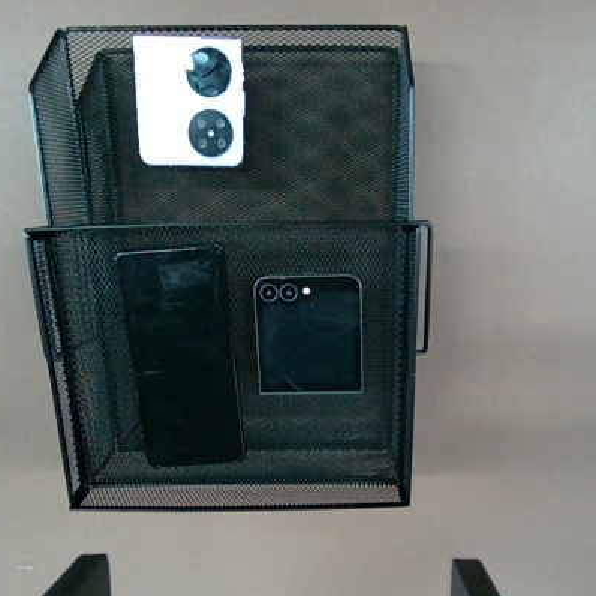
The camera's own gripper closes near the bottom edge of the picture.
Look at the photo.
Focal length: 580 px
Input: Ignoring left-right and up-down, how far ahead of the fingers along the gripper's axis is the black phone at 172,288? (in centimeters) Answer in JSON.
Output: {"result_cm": 22.6}
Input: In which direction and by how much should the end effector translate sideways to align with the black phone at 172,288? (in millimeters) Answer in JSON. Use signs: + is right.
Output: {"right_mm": -86}
